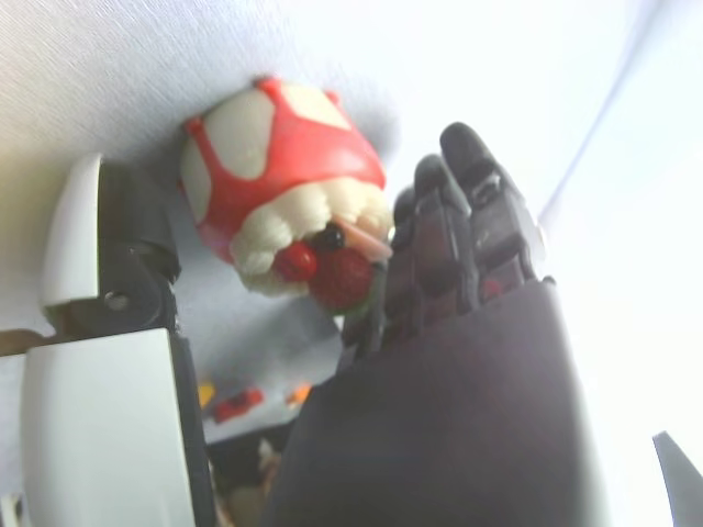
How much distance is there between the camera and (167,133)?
4.37 inches

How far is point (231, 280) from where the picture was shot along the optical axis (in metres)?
0.20

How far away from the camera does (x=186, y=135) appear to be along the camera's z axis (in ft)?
0.37

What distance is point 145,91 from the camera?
0.10m

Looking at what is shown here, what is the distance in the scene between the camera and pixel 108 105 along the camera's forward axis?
0.313 feet

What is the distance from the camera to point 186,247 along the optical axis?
0.16m
